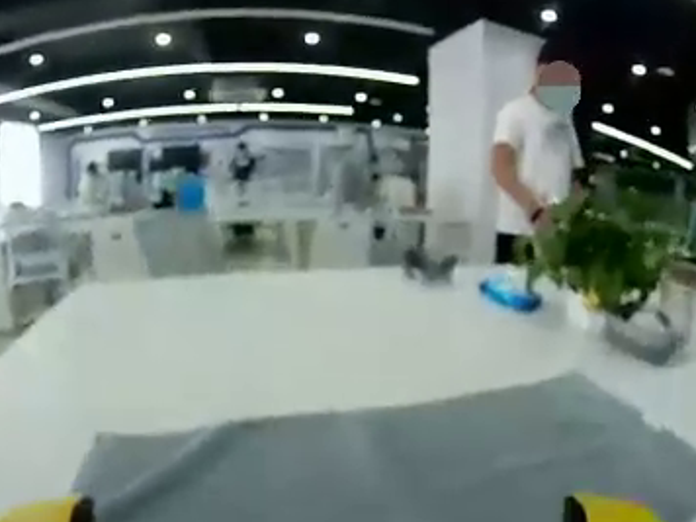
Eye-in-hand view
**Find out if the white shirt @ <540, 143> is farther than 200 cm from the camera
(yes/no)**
no

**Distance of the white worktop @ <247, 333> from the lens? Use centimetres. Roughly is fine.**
76

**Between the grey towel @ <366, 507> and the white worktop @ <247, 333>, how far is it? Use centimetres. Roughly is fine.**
48

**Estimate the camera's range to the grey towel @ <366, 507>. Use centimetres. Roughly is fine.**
33

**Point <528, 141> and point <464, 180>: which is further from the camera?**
point <464, 180>

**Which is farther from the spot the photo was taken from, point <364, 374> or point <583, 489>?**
point <364, 374>

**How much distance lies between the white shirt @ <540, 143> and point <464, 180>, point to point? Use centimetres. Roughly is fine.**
191

